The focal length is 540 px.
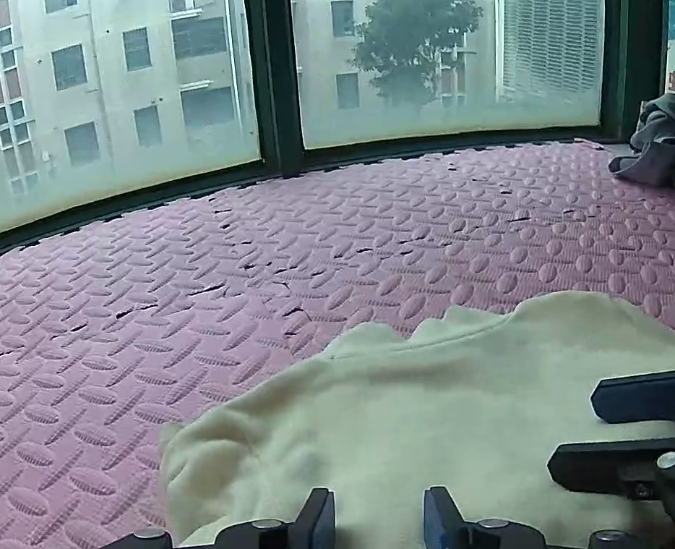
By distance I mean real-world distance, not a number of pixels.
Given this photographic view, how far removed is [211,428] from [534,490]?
0.414 ft

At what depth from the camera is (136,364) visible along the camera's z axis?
31.9 cm

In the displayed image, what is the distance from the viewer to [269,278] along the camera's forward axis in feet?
1.354

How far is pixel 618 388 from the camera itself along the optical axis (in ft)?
0.601

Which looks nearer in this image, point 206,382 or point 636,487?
point 636,487

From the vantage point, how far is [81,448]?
0.252 m

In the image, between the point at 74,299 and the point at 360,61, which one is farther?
the point at 360,61

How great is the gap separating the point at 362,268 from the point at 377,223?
3.84 inches

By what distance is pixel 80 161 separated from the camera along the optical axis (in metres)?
0.641

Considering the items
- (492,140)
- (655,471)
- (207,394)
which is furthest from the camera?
(492,140)

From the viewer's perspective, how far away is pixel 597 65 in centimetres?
84.1

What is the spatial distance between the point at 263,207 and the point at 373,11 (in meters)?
0.343

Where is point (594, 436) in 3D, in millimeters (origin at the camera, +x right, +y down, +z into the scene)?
(99, 60, 183)

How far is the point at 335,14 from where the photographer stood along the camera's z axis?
2.217 feet

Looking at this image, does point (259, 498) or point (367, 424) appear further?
point (367, 424)

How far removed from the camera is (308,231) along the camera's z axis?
49.1cm

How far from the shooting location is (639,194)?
1.818 feet

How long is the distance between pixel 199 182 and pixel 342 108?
223 mm

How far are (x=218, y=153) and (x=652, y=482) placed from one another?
0.668 m

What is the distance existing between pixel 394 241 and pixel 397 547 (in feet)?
1.102

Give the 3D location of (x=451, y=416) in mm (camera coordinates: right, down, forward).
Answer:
(45, 56, 204)

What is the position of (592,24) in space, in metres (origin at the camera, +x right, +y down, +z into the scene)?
(0.431, -0.464, 0.804)

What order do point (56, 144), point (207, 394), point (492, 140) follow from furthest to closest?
point (492, 140) → point (56, 144) → point (207, 394)
